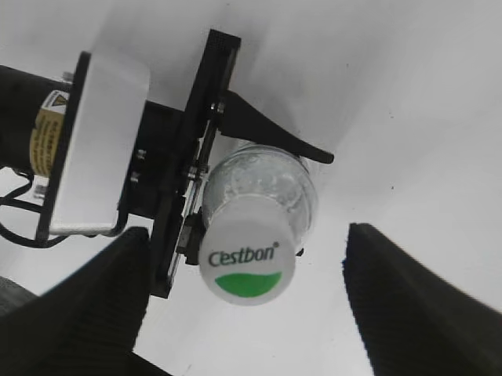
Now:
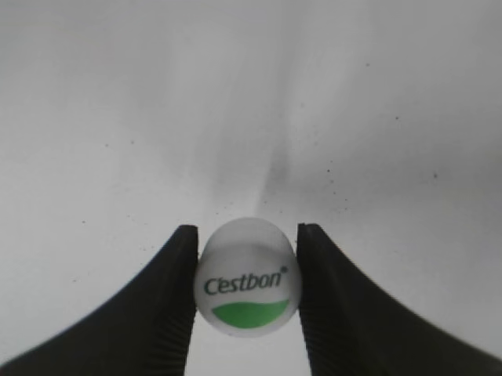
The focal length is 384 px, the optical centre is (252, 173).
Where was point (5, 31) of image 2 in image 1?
out of view
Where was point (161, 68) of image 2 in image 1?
out of view
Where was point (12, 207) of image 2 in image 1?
[471, 252]
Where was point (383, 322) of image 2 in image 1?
on the gripper
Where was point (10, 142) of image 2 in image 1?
[490, 224]
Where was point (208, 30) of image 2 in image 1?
out of view
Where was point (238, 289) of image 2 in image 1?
moved
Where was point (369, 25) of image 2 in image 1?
out of view
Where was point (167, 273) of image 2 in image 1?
on the gripper
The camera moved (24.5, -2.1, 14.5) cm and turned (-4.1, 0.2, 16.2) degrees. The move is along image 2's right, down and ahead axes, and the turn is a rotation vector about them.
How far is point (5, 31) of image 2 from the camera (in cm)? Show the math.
Match in image 1: out of view, so can't triangulate
Depth by eye ≈ 11.8 cm
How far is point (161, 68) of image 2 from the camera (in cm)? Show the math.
Match in image 1: out of view, so can't triangulate
Depth by eye ≈ 11.6 cm
